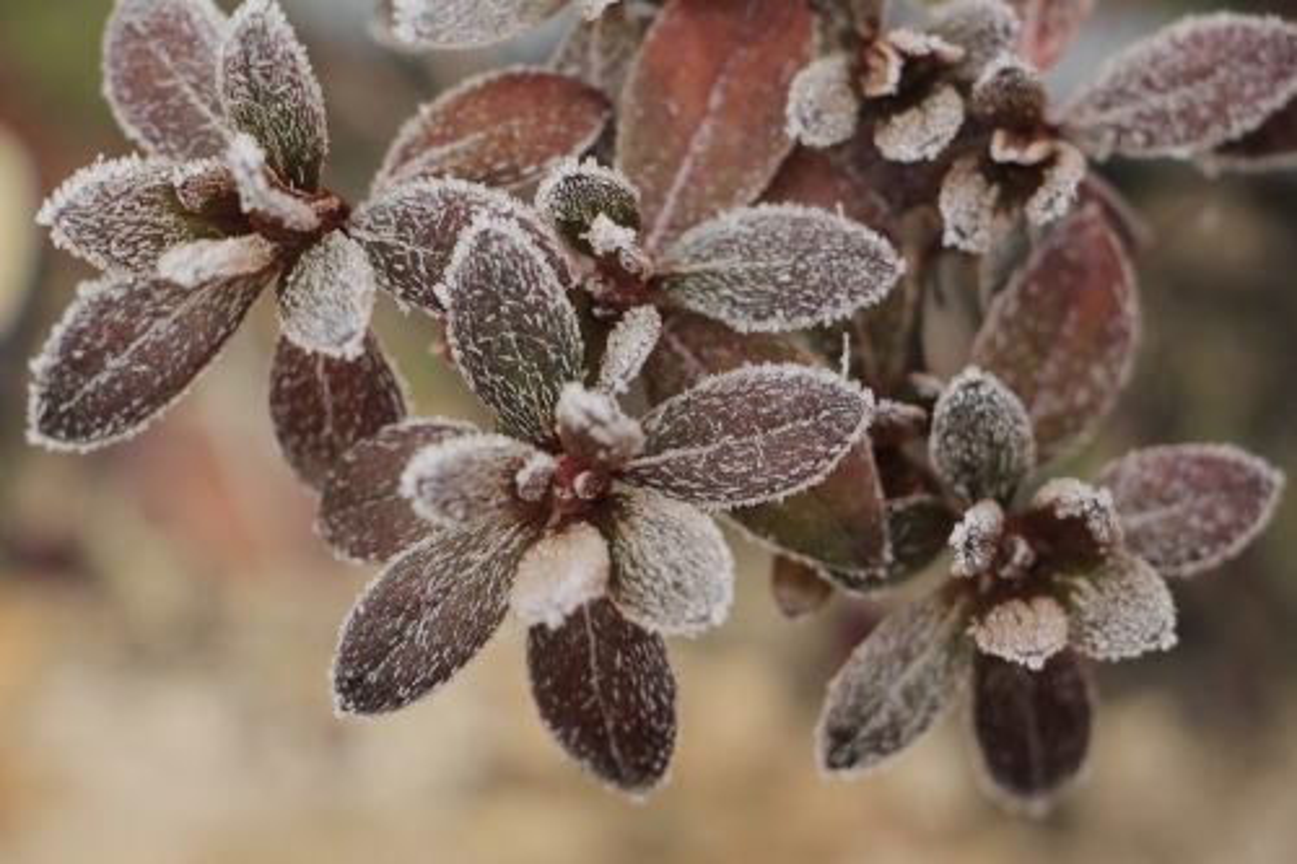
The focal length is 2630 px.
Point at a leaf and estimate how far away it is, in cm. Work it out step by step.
Position in the image: (1064, 330)
Edges: (1041, 457), (1088, 206)
Apparent size = √((1088 - 1041)² + (457 - 206)²) = 255 px
True size ≈ 2.3 cm
Depth = focal length · true size / apparent size = 2630 · 2.3 / 255 = 23.7 cm
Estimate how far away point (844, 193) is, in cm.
22.6
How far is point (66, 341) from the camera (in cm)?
20.6
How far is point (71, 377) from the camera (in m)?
0.206
